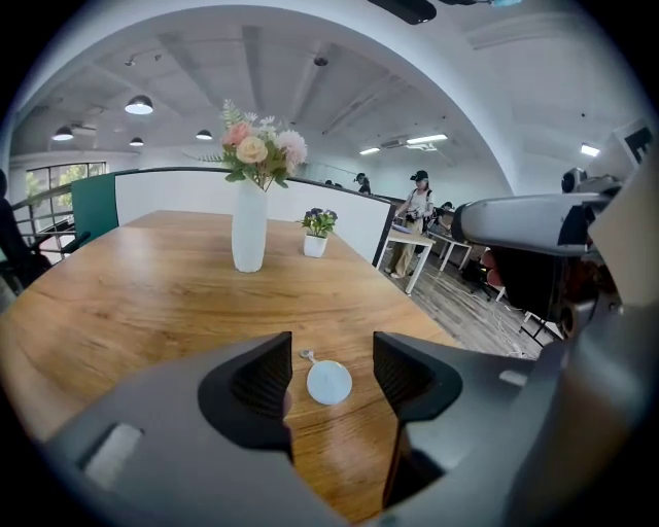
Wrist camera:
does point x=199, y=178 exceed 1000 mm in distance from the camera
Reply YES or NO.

NO

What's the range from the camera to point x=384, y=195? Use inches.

approximately 218.1 in

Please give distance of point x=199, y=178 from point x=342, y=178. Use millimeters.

approximately 5866 mm

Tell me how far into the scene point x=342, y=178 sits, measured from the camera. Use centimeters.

approximately 565.7 cm

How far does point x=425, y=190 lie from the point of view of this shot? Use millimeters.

approximately 1752 mm

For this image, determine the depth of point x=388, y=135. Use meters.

approximately 3.903 m

